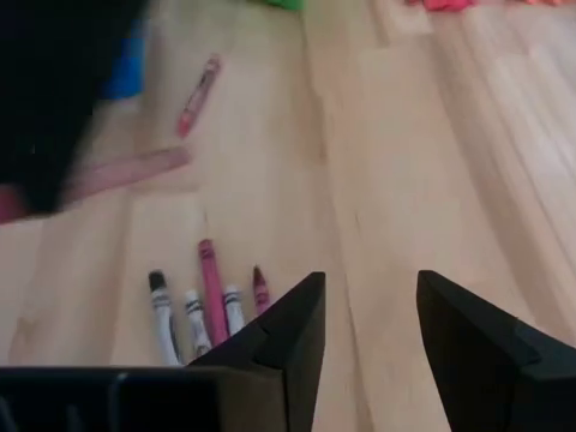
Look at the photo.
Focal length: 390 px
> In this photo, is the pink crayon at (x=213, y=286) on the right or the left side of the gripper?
left
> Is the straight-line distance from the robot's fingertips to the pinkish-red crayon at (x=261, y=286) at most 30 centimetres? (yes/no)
yes
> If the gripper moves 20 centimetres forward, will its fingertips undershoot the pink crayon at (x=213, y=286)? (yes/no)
no
